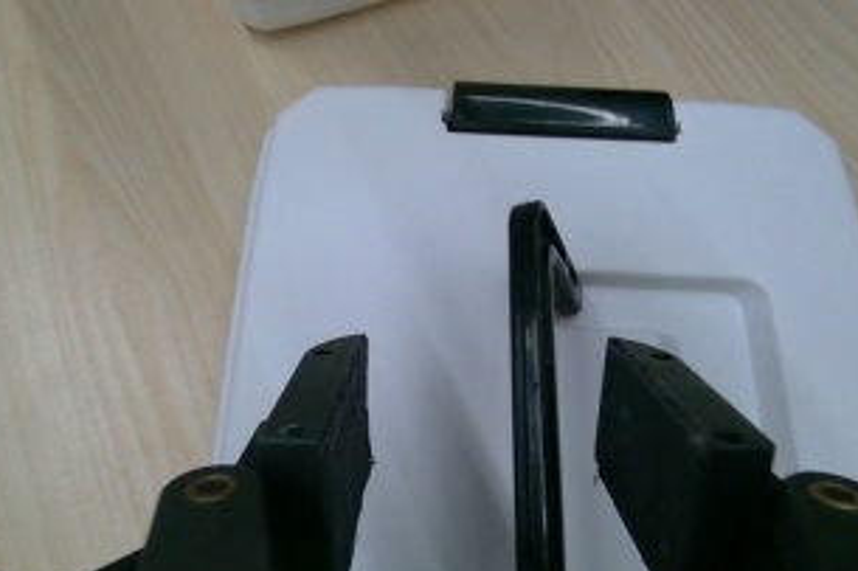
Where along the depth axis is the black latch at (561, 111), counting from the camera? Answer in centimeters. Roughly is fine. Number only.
18
